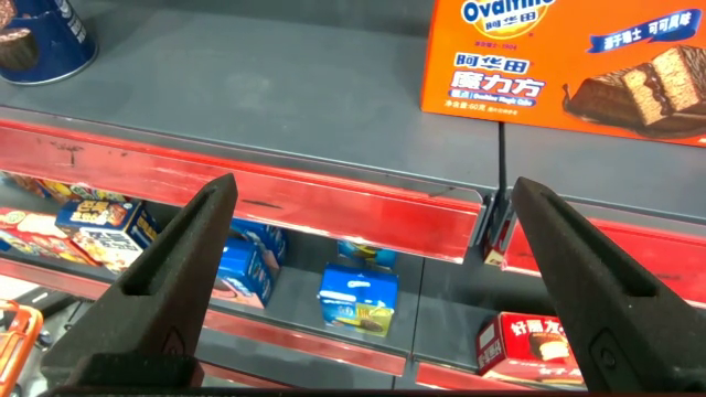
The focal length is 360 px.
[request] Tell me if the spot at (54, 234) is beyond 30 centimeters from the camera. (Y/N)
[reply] Y.
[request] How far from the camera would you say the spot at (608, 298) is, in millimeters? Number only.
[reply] 78
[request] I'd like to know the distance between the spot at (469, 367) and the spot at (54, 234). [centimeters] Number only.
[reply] 67.4
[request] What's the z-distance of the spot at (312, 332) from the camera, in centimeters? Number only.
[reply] 59.6
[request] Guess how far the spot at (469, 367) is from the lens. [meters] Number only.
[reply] 0.569
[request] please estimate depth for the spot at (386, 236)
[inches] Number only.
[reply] 9.2
